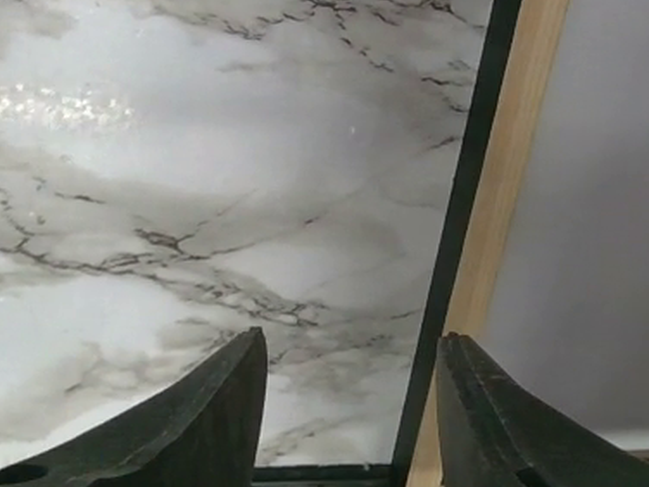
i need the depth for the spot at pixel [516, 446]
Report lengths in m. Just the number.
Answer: 0.081
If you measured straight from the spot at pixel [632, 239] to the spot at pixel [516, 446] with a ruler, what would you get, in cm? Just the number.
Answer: 19.6
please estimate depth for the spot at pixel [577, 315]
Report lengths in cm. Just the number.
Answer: 26.4
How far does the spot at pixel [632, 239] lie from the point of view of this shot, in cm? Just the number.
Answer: 25.1
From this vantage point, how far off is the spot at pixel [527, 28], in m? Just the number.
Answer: 0.188
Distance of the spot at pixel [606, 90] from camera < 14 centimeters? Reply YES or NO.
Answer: NO.
